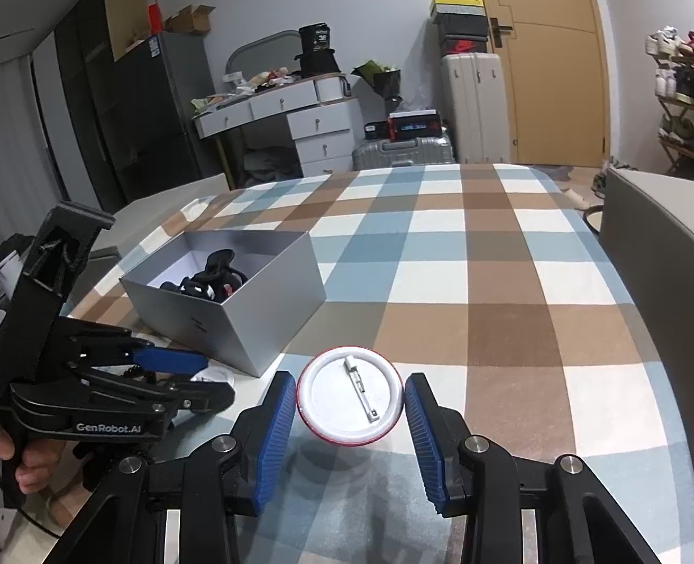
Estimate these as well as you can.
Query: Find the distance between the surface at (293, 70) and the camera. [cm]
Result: 177.5 cm or so.
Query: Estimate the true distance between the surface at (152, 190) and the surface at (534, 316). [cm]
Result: Roughly 254.0 cm.
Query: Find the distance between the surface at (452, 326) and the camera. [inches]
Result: It's 8.7 in away.
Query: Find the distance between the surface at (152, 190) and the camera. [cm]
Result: Around 205.5 cm.
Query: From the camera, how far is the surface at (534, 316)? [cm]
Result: It's 20.9 cm away.
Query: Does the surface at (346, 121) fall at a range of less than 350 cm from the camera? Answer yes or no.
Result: yes
